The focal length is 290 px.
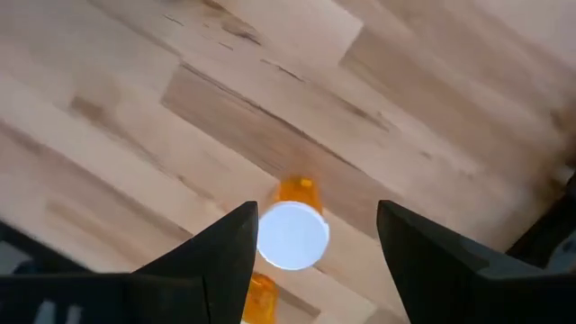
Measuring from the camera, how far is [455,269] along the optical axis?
0.206 feet

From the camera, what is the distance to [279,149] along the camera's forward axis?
235 mm

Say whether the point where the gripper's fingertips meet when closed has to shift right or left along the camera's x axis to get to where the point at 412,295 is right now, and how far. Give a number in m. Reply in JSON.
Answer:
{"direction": "right", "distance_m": 0.022}

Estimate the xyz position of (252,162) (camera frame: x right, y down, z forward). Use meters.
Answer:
(-0.035, 0.000, 0.240)

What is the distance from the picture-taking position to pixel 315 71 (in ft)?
0.711

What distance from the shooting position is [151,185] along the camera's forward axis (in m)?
0.253

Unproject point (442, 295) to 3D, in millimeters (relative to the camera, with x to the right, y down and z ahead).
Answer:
(34, 31, 68)

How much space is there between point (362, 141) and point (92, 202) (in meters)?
0.244

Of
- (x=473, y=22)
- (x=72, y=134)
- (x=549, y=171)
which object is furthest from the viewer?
(x=72, y=134)

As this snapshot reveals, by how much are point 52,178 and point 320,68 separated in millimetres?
254

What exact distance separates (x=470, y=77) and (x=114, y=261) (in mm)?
343

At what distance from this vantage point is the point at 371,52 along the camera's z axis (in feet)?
0.687

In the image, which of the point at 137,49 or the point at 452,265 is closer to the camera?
the point at 452,265

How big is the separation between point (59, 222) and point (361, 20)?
316 mm

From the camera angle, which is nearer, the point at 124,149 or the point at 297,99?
the point at 297,99

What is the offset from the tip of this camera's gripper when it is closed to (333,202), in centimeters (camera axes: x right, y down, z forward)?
(2.1, 1.4, 13.4)

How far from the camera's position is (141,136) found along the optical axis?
0.242 meters

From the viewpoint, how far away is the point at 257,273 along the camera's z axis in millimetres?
269

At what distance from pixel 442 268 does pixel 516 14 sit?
21.1 cm

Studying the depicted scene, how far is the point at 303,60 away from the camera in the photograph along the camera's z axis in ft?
0.707

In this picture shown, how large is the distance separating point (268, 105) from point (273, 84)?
1.7cm

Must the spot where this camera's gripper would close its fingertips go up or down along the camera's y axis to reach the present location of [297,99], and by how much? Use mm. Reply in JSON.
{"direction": "up", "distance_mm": 67}

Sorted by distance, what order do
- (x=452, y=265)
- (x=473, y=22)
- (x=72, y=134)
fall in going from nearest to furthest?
(x=452, y=265) < (x=473, y=22) < (x=72, y=134)

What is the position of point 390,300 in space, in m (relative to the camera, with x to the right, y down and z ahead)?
(0.086, 0.125, 0.265)

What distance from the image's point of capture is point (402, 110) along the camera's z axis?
218 mm

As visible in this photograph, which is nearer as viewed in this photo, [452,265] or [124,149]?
[452,265]

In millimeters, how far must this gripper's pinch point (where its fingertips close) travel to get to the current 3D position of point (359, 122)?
131
